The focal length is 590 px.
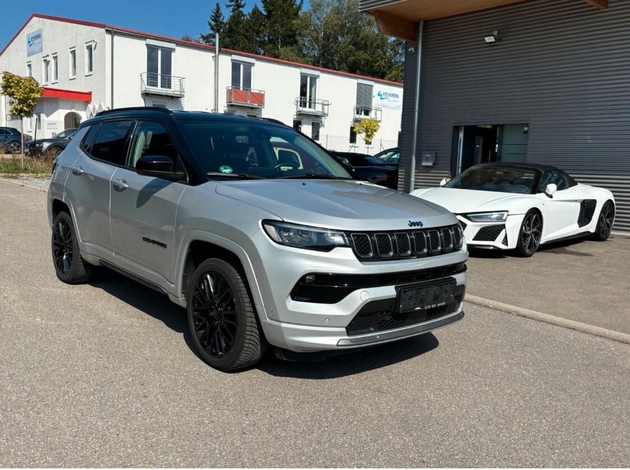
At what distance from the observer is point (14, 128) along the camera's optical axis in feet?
115

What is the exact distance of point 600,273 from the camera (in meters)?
7.58

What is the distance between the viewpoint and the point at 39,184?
16828 millimetres

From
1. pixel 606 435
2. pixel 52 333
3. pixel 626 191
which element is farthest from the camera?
pixel 626 191

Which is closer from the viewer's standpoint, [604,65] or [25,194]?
[604,65]

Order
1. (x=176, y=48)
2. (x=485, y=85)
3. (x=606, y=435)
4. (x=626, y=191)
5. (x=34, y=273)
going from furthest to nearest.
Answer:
(x=176, y=48), (x=485, y=85), (x=626, y=191), (x=34, y=273), (x=606, y=435)

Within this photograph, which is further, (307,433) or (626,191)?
(626,191)

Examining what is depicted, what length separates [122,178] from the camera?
487 centimetres

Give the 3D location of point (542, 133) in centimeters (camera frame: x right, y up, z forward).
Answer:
(485, 217, 1251)

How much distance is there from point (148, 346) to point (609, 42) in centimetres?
1085

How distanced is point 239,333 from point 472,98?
11.6 meters

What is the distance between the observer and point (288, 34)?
70000 millimetres

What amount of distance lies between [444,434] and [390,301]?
0.80 metres

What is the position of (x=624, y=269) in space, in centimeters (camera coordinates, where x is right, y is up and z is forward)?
(416, -47, 788)

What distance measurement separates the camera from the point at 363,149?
49.3 meters

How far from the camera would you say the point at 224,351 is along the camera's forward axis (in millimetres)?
3779

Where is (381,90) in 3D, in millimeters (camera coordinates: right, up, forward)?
(5553, 12119, 49250)

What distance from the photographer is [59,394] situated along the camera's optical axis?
11.2 ft

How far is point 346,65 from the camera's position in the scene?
6228cm

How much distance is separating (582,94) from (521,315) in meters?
7.94

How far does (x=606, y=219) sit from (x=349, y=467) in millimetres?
9219

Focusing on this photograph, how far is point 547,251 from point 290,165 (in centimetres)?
591

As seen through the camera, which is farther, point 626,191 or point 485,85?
point 485,85
